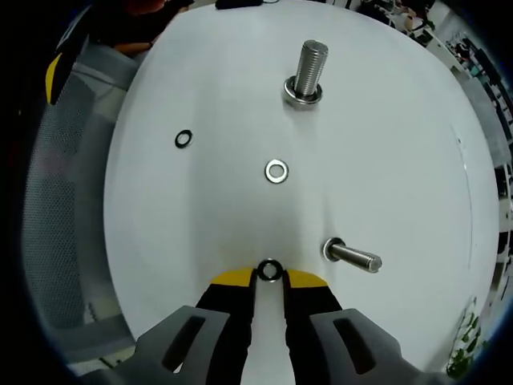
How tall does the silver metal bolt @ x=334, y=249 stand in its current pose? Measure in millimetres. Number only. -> 59
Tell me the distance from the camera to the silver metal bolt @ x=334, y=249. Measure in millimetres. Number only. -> 109
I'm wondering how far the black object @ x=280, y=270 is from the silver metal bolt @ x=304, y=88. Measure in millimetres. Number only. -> 147
